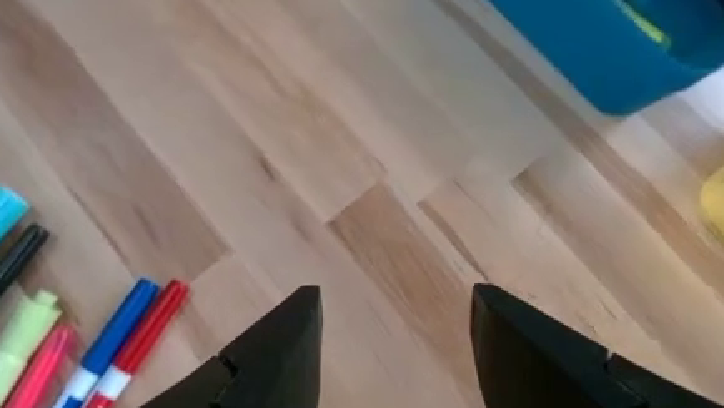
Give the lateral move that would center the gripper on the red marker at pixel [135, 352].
The lateral offset of the red marker at pixel [135, 352] from the gripper fingertips is 10.9 centimetres to the left.
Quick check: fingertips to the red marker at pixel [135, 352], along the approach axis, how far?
The forward offset of the red marker at pixel [135, 352] from the gripper's fingertips along the gripper's axis is 11.4 centimetres.
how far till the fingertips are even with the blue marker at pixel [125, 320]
For the fingertips to be even with the blue marker at pixel [125, 320], the arm must advance 12.0 centimetres.
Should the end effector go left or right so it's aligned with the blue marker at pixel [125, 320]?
To center on the blue marker at pixel [125, 320], the arm must translate left.
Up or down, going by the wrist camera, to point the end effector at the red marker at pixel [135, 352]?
For the jaws to point directly at the red marker at pixel [135, 352], the camera frame direction is down.
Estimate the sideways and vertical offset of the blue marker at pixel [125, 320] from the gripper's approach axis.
In the end effector's frame, pointing the fingers straight at the blue marker at pixel [125, 320] calls for a shift of 11.4 centimetres to the left and 7.8 centimetres down.
